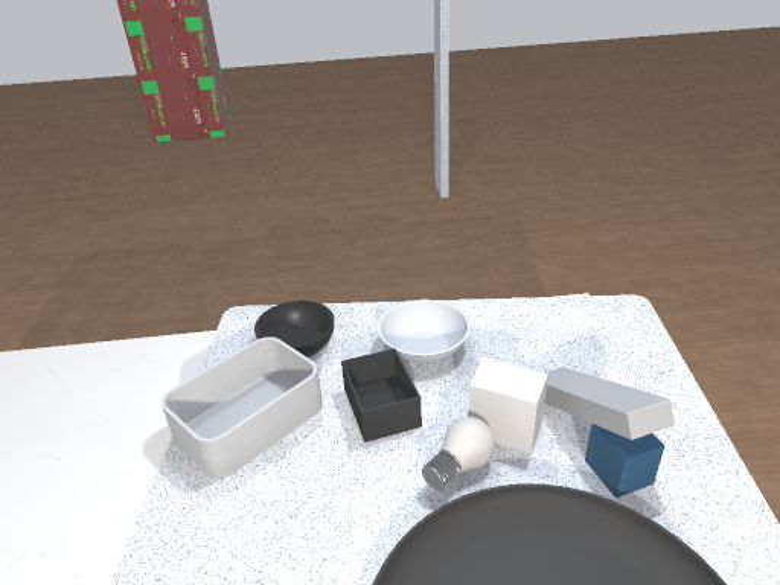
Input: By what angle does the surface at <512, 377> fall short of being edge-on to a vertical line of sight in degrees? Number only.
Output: 90
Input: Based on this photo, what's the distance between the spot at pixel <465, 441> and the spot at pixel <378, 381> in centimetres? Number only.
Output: 15.7
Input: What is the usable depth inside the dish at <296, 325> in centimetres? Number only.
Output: 2.9
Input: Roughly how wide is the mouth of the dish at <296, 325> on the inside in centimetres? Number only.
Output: 9.1
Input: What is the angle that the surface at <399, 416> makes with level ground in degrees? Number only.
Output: 90
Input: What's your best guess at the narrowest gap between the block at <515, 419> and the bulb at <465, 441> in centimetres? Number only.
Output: 0.6
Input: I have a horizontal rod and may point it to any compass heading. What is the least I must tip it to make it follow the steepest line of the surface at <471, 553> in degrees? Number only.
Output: 1
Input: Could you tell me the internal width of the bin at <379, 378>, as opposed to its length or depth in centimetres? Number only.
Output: 5.7
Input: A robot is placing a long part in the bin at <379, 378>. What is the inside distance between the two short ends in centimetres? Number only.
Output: 7.8
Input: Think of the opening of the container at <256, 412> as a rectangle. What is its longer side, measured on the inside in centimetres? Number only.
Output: 13.4
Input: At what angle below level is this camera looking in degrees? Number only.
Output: 34
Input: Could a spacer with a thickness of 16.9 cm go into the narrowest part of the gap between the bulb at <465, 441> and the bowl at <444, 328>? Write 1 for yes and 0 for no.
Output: 0
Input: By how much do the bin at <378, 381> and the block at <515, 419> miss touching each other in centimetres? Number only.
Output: 4.7
